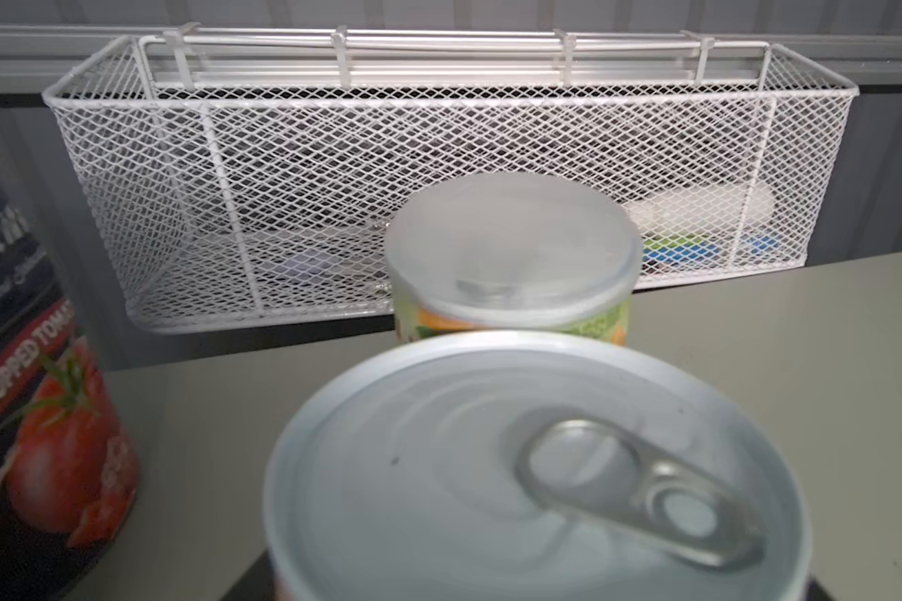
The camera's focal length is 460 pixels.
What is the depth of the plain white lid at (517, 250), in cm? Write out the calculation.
Physical span ~ 7.4 cm
Opposite edges: (385, 250), (641, 250)
Apparent span = 641 - 385 = 256 px
Depth = focal length * physical span / apparent span = 460 * 7.4 / 256 = 13.3 cm
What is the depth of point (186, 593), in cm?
6.6
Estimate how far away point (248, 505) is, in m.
0.155
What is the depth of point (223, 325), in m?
0.231
